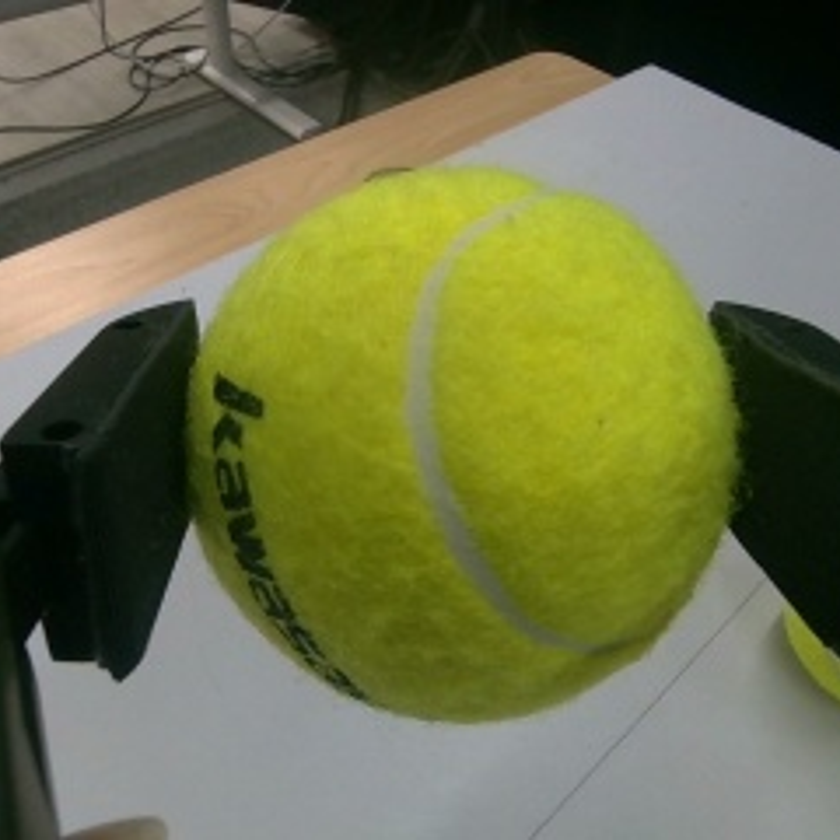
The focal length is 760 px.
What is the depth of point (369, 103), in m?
1.863
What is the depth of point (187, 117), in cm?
181.4
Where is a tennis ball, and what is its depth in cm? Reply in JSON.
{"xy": [460, 460], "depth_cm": 7.6}
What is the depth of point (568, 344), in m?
0.078
